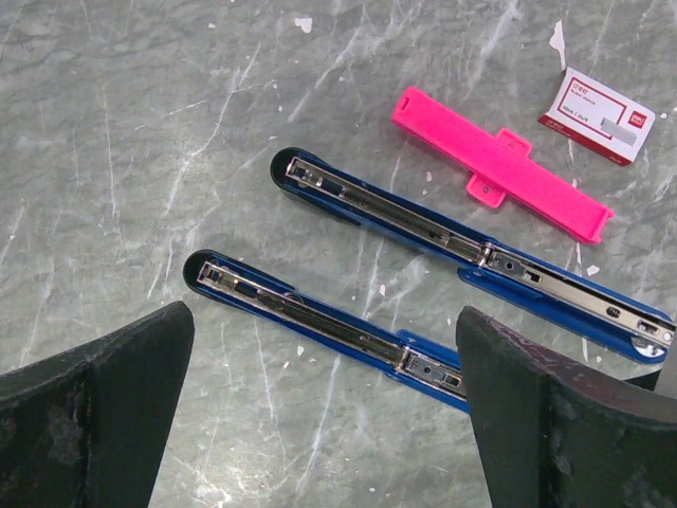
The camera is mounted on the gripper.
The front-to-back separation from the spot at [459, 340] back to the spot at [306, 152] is 13.8 cm.
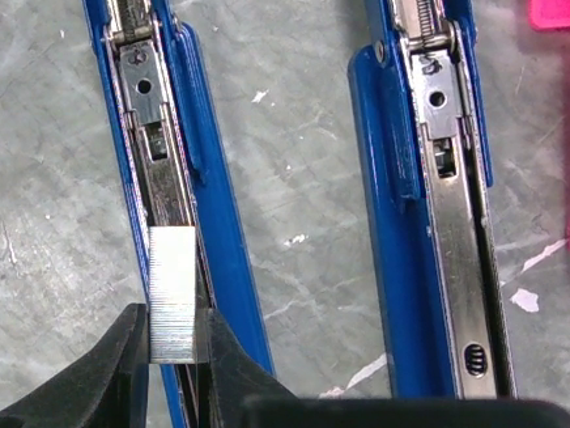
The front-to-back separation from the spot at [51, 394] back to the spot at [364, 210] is 10.4 cm.
